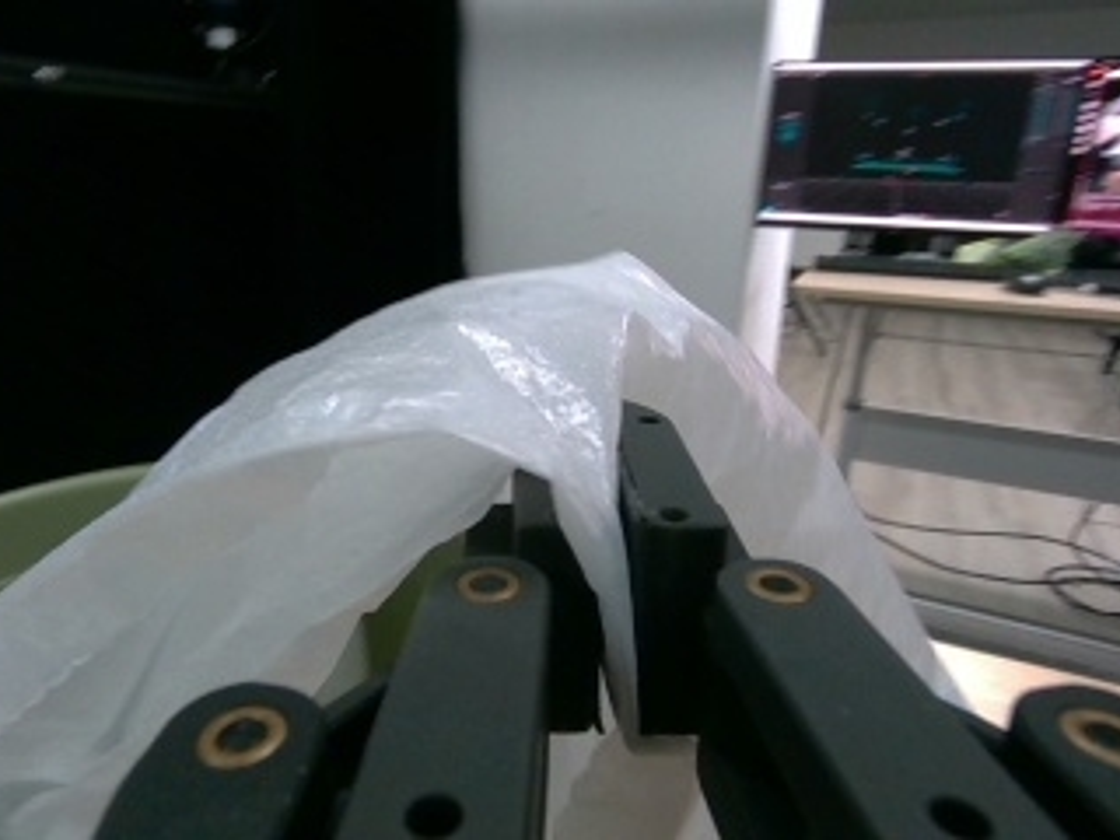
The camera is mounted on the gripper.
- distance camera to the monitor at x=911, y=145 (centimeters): 163.8
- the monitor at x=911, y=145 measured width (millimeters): 340
